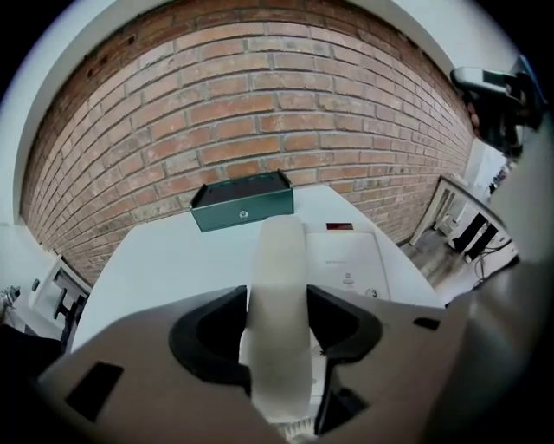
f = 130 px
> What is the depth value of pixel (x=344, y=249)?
about 15.9 centimetres
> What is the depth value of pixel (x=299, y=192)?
about 43.4 centimetres
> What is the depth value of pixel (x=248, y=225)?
about 32.5 centimetres
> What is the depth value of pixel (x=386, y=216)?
about 68.1 centimetres
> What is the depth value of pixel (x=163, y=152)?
about 28.9 centimetres
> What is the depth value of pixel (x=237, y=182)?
about 37.5 centimetres
